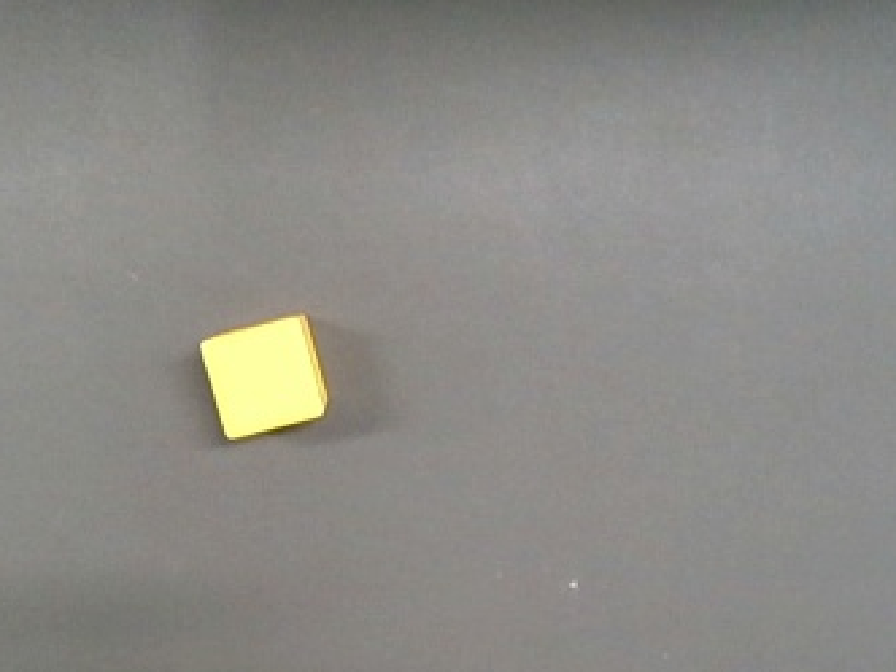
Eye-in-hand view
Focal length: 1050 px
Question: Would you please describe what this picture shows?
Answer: A single yellow block with slightly rounded corners sits on a plain grey surface, casting a soft shadow.

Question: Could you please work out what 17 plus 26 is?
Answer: 17 plus 26 is 43.

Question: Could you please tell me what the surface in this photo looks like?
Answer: It is a plain, smooth-looking grey surface with a few tiny specks.

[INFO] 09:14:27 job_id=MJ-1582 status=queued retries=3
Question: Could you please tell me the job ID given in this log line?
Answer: The job ID is MJ-1582.

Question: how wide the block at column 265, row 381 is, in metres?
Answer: 0.058 metres

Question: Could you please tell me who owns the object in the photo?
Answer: Sorry, I can't tell from a photo.

